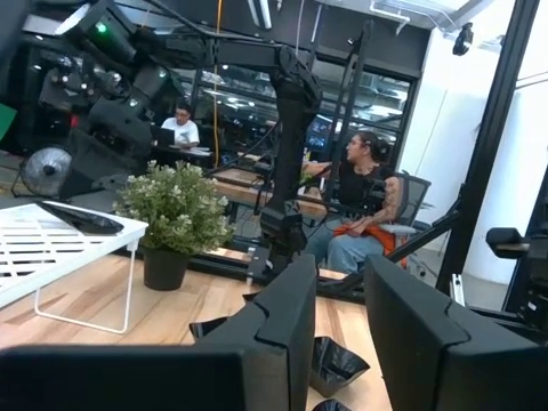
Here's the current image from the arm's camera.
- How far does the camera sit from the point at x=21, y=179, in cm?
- About 372.6 cm from the camera.
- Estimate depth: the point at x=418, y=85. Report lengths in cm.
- Looks like 372.5 cm.
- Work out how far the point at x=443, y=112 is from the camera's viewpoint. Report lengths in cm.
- Maybe 366.8 cm.
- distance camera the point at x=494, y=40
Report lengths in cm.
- The camera is 342.3 cm from the point at x=494, y=40.
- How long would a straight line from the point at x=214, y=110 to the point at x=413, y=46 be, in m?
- I'd say 2.204 m.
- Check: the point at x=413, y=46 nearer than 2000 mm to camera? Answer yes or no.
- No.
